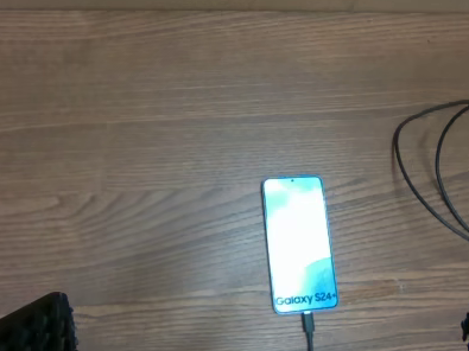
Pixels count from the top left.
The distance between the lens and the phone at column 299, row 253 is 45.2 centimeters.
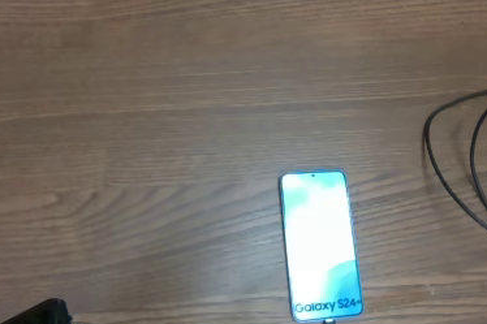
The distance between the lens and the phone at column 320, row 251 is 45.3 centimeters.
